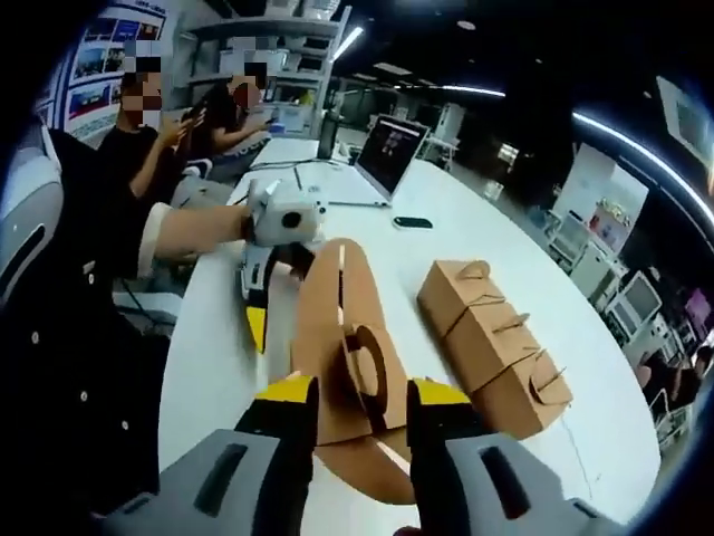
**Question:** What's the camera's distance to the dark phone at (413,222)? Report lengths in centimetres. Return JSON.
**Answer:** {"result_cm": 60.4}

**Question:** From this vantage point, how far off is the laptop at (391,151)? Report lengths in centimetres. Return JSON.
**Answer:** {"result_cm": 67.4}

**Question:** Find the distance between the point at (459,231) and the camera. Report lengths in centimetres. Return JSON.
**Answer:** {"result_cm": 67.3}

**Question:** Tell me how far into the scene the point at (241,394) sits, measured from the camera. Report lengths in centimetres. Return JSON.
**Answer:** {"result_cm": 20.9}

